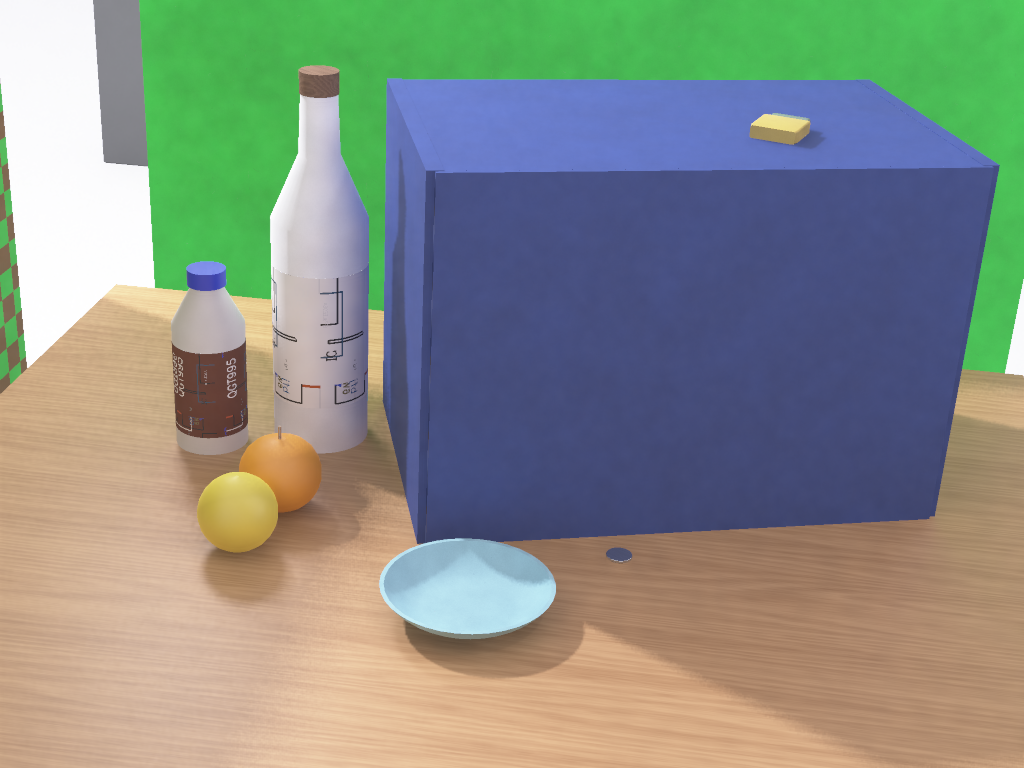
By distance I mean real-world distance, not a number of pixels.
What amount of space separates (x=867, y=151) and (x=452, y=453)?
36.3cm

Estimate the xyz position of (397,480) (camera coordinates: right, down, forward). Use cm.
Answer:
(-8.9, 7.5, 121.6)

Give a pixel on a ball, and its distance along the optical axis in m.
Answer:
[237,512], 1.077 m

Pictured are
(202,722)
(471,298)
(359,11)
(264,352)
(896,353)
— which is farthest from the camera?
(359,11)

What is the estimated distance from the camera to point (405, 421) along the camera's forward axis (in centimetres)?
117.8

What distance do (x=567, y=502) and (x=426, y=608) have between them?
0.479 feet

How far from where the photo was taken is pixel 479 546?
43.19 inches

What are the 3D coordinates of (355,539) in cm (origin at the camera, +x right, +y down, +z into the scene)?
(-11.4, 11.3, 113.3)

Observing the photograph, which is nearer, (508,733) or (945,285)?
(508,733)

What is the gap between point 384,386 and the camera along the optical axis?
1.32 meters

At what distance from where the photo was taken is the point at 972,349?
5.233 feet

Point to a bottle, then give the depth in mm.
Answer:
[209,365], 1207 mm

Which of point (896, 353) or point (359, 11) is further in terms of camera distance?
point (359, 11)

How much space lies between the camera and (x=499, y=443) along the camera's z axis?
110.4 centimetres

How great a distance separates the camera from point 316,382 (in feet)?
4.02

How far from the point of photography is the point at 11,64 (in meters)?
4.78

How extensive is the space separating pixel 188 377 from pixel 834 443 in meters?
0.50

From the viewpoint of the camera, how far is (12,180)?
12.396ft

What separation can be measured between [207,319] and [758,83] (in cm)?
48.1
